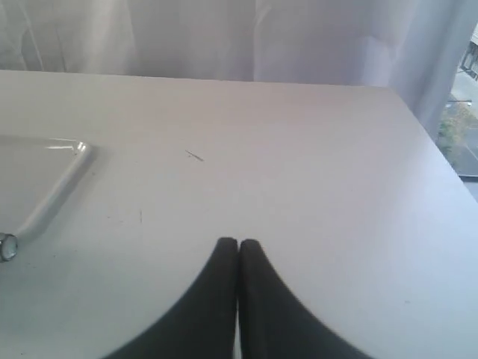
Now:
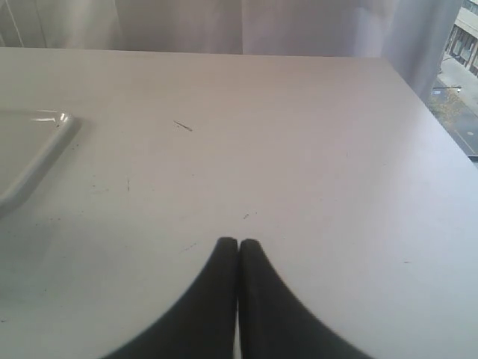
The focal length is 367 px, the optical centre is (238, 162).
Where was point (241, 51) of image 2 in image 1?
[252, 78]
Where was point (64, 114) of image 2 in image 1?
[82, 143]
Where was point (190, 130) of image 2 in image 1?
[201, 160]
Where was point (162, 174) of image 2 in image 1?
[173, 206]
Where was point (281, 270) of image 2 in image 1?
hidden
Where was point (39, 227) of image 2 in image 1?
[57, 258]
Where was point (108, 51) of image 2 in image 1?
[124, 75]
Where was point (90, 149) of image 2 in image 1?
[106, 179]
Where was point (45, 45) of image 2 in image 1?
[65, 67]
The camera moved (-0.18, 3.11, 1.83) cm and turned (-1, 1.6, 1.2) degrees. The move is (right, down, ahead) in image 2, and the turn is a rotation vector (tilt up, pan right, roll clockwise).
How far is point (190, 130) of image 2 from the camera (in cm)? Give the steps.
Same point in image 1: (201, 160)
Lens distortion: small
Without the rotation = (201, 160) rotated by (1, -1.6, -1.2) degrees = (191, 154)
Parallax in y = 154 - 130 = 24 px
Pixels from centre = 154 - 162 = -8 px
Depth = (focal length · move down - pixels from centre · move ahead) / parallax = (367 · 3.11 - (-8) · 1.83) / 24 = (1141.37 - (-14.64)) / 24 = 1156.01 / 24 = 48.2 cm
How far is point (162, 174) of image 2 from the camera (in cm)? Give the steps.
Same point in image 1: (173, 206)
Lens distortion: small
Without the rotation = (173, 206) rotated by (1, -1.6, -1.2) degrees = (163, 201)
Parallax in y = 201 - 174 = 27 px
Pixels from centre = 201 - 162 = 39 px
Depth = (focal length · move down - pixels from centre · move ahead) / parallax = (367 · 3.11 - 39 · 1.83) / 27 = (1141.37 - 71.37) / 27 = 1070 / 27 = 39.6 cm
